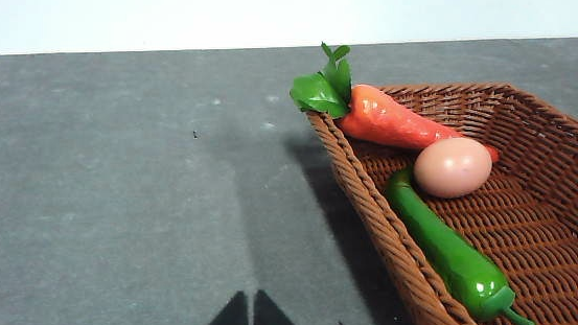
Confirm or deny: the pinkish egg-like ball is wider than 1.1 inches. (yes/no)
Yes

